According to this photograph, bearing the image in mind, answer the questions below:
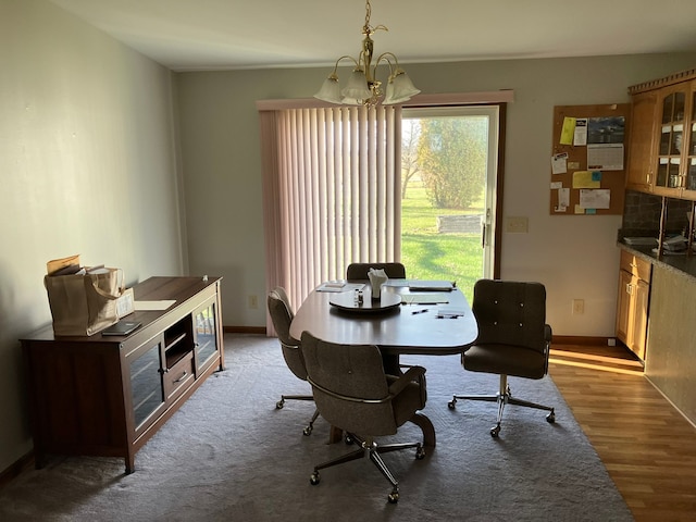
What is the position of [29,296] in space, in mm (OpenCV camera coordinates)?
(-1675, 186, 2783)

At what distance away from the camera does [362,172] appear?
4512 mm

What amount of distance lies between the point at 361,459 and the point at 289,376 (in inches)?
48.5

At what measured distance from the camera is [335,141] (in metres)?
4.50

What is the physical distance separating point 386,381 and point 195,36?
8.63 feet

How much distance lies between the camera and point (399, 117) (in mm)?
4398

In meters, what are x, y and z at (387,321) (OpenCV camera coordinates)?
(0.20, 0.31, 2.71)

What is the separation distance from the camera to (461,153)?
4.50m

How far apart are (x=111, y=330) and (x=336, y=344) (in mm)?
1260

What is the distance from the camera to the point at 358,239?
462 centimetres

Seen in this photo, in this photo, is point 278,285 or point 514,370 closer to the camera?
point 514,370

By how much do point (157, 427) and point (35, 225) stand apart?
129 centimetres

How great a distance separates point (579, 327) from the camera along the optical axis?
179 inches

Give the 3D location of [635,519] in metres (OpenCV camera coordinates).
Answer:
(1.26, 1.13, 2.31)

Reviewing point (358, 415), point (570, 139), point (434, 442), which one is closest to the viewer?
point (358, 415)

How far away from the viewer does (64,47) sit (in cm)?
307

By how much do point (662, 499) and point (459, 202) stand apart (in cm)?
271

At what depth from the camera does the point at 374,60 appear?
4309 millimetres

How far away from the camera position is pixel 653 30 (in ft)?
11.4

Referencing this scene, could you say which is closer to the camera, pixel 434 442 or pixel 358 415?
pixel 358 415

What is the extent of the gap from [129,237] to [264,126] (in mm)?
1479

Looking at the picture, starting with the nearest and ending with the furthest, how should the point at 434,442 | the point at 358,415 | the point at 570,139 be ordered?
the point at 358,415, the point at 434,442, the point at 570,139
